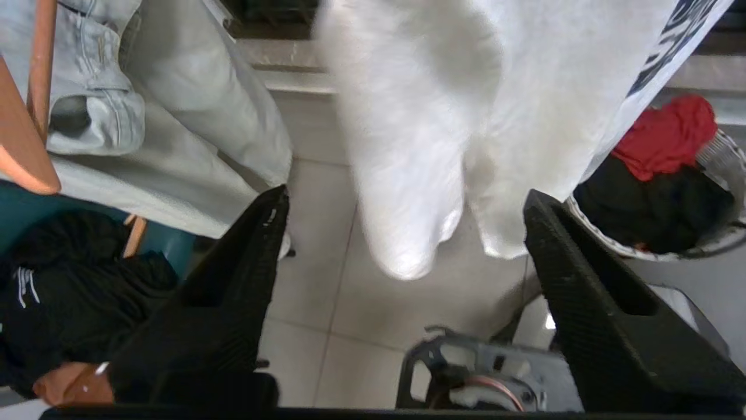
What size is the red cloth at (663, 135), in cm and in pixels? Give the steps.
Actual size: about 15.0 cm
Edges: (653, 109), (677, 171)
Size in pixels = sqrt((677 - 653)^2 + (171 - 109)^2) = 66 px
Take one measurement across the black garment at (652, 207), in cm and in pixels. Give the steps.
Actual size: about 18.2 cm
Edges: (647, 250), (657, 175)
Size in pixels = sqrt((657 - 647)^2 + (250 - 175)^2) = 76 px
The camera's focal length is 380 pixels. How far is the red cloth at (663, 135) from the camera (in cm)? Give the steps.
Depth = focal length * actual size / size in pixels = 380 * 15.0 / 66 = 86.4 cm
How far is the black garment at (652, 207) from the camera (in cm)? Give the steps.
Depth = focal length * actual size / size in pixels = 380 * 18.2 / 76 = 91.0 cm
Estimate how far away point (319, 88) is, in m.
1.470
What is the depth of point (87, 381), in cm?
69.9
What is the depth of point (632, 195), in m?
0.872
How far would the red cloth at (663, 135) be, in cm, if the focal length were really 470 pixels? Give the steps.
Depth = focal length * actual size / size in pixels = 470 * 15.0 / 66 = 106.8 cm
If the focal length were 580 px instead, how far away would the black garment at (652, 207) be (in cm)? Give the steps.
Depth = focal length * actual size / size in pixels = 580 * 18.2 / 76 = 138.9 cm
